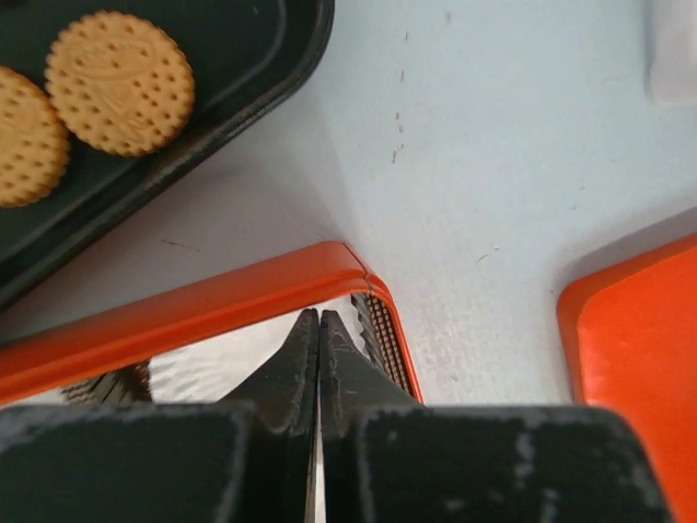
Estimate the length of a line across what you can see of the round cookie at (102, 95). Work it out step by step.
Real span ≈ 4.8 cm
Edges: (65, 125), (173, 41)
Apparent span = √((173 − 65)² + (125 − 41)²) = 137 px
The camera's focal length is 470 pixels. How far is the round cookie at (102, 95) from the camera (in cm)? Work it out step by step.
Depth = focal length × real span ÷ apparent span = 470 × 4.8 ÷ 137 = 16.5 cm
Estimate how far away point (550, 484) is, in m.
0.030
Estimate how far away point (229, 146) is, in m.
0.184
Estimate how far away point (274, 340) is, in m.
0.203
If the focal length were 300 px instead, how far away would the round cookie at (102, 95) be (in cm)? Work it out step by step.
Depth = focal length × real span ÷ apparent span = 300 × 4.8 ÷ 137 = 10.5 cm
